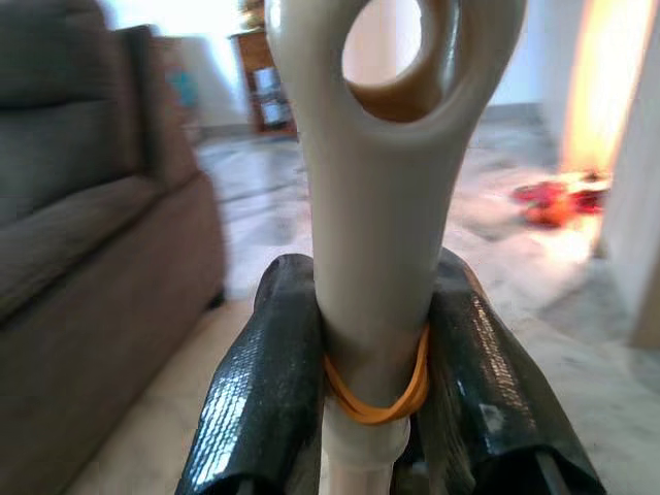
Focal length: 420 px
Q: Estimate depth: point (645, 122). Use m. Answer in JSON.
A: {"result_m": 1.004}
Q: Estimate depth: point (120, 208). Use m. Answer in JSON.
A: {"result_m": 0.906}
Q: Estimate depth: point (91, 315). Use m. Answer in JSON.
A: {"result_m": 0.864}
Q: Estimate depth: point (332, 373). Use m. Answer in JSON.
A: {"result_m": 0.074}
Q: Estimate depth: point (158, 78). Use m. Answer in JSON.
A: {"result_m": 1.011}
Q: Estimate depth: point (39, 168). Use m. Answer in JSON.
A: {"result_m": 0.921}
